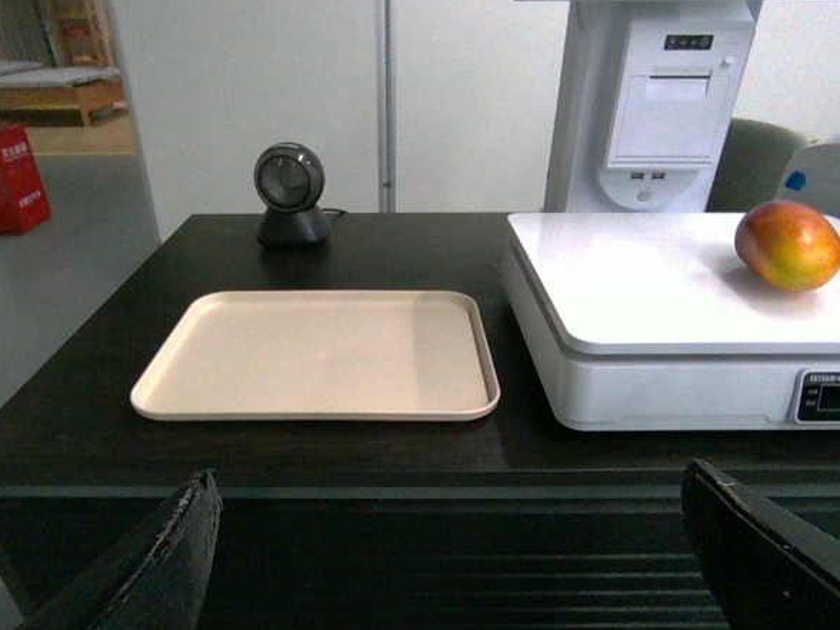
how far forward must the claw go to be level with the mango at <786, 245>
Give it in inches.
about 12.8 inches
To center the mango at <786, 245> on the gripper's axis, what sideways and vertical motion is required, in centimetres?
27.9 centimetres right; 7.8 centimetres down
